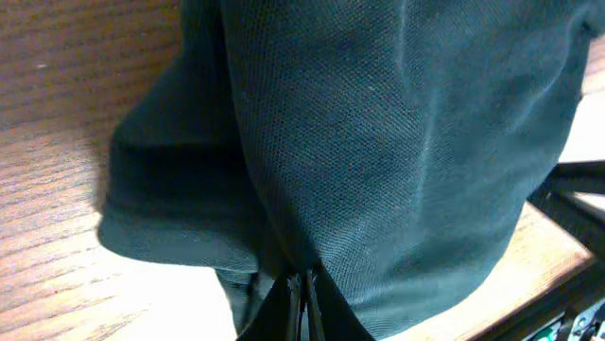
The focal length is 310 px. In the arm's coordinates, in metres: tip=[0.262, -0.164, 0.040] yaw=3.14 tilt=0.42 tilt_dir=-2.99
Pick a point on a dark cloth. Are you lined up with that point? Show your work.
Dark cloth: pixel (343, 135)
Going straight down, the gripper lands at: (256, 204)
Error right in the picture ≈ 0.017 m
Error up in the picture ≈ 0.042 m
Picture right, in the arm's axes = (cos(yaw), sin(yaw)) = (cos(3.14), sin(3.14)) = (-1.000, 0.002)
Picture up, in the arm's axes = (-sin(yaw), cos(yaw)) = (-0.002, -1.000)
Move = error right × picture right + error up × picture up = 0.017 × (-1.000, 0.002) + 0.042 × (-0.002, -1.000) = (-0.017, -0.042) m
Goal = tip + move = (0.262, -0.164) + (-0.017, -0.042) = (0.245, -0.206) m
Distance to move = √((-0.017)² + (-0.042)²) = 0.045 m
Lined up (within 0.02 m)? 0.045 ≥ 0.02, so no
